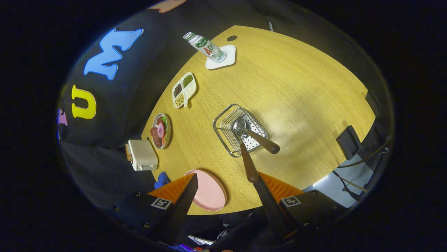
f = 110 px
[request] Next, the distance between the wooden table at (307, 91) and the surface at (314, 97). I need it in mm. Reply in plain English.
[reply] Best guess: 28 mm.
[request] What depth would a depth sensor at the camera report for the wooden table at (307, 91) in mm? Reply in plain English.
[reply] It's roughly 226 mm from the lens.
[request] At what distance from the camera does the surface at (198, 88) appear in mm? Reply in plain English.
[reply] 438 mm from the camera.
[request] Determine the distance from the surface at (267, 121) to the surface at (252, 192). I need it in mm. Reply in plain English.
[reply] Roughly 226 mm.
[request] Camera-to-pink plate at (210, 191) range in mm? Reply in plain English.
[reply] About 347 mm from the camera.
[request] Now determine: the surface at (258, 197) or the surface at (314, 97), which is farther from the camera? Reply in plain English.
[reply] I think the surface at (258, 197).
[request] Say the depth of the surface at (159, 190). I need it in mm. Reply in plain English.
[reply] Roughly 87 mm from the viewpoint.
